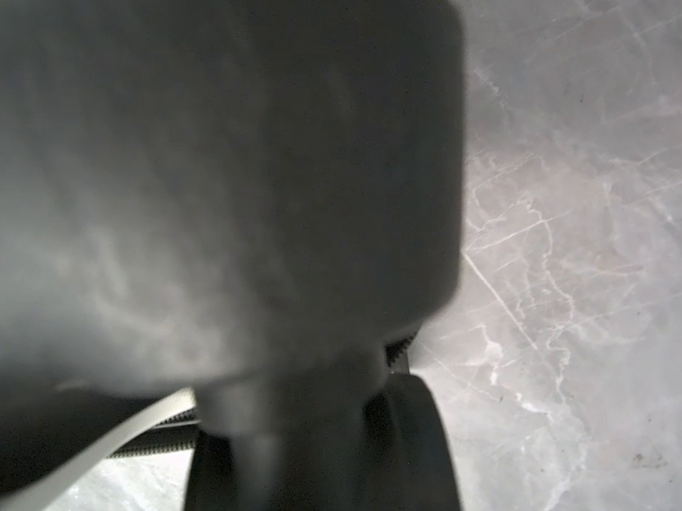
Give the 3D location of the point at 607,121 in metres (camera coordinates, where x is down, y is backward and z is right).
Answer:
(-0.071, -0.228, 0.150)

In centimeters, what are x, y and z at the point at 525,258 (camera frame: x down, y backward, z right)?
(0.3, -23.8, 11.1)

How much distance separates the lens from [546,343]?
0.242 meters

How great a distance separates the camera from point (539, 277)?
0.238 metres

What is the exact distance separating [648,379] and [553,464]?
0.075m

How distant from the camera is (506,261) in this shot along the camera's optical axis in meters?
0.239

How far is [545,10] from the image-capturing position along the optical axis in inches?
8.89

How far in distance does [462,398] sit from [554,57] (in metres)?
0.198

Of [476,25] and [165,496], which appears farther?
[165,496]

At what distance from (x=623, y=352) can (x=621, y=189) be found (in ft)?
0.302

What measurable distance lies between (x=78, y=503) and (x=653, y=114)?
0.461 metres

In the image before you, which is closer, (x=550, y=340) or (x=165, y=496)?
(x=550, y=340)

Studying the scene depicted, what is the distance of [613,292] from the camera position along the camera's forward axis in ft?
0.776

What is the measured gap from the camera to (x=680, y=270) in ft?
0.763

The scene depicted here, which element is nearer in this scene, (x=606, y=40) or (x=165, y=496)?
(x=606, y=40)

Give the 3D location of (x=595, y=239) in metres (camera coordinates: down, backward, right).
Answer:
(-0.008, -0.234, 0.149)

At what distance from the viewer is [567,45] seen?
22.7 centimetres

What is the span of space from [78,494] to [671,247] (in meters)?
0.437

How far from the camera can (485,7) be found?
22.8 cm

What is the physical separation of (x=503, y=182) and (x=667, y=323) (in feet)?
0.407

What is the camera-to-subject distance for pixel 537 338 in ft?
0.793
